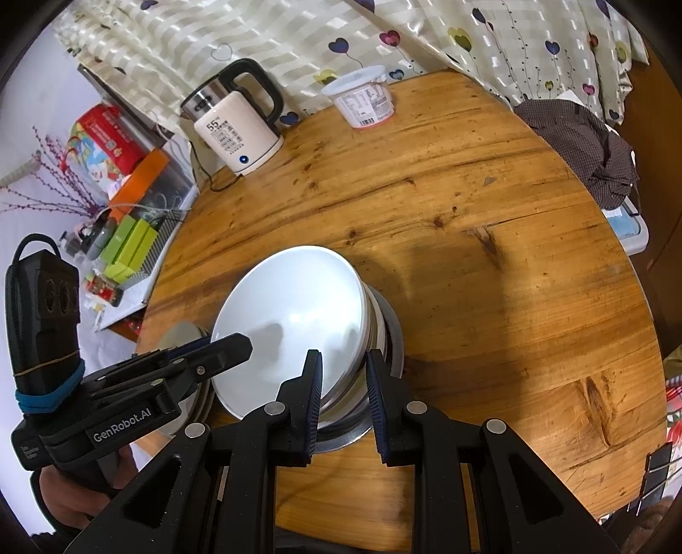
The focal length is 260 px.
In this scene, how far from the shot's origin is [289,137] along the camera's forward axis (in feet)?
1.76

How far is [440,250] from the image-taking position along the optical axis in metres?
0.21

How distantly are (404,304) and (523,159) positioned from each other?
0.713ft

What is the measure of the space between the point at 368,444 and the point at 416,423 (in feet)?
0.38

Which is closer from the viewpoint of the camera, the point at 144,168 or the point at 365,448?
the point at 365,448

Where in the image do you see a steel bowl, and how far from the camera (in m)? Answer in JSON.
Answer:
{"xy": [391, 337], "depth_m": 0.157}

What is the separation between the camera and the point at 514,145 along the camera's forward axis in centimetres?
22.5

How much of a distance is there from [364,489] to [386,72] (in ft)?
2.54

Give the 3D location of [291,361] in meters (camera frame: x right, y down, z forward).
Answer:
(-0.034, 0.050, 0.176)

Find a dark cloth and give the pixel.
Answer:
(588, 140)

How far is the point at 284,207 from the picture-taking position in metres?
0.37

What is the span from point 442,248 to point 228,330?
0.606 ft

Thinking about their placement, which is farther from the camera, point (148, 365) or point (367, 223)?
point (367, 223)

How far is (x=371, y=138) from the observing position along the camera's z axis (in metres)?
0.36

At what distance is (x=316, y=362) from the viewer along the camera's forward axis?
10.8 cm

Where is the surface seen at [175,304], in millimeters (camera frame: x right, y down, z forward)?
(-297, 26, 405)

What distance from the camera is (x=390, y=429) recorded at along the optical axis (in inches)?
2.83

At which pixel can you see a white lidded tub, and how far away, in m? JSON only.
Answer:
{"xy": [367, 102], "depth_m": 0.338}

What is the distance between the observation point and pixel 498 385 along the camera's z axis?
0.14 meters

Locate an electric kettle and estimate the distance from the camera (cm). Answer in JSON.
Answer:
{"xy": [238, 132], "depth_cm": 44.6}

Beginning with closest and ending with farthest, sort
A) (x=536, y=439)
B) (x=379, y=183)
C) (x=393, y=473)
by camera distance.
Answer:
(x=536, y=439)
(x=393, y=473)
(x=379, y=183)
